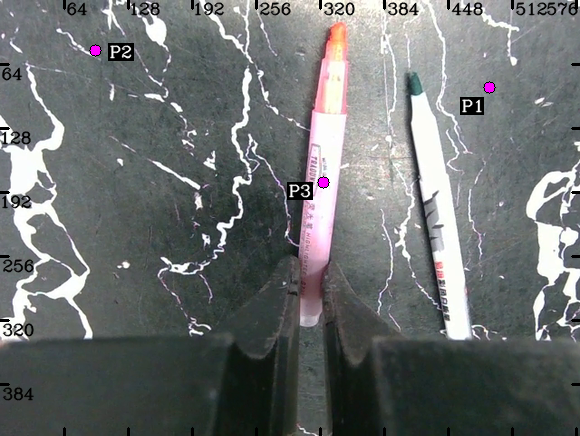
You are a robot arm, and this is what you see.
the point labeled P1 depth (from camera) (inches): 5.0
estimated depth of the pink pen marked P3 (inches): 5.2
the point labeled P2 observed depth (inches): 4.8
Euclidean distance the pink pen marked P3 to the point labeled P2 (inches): 3.1
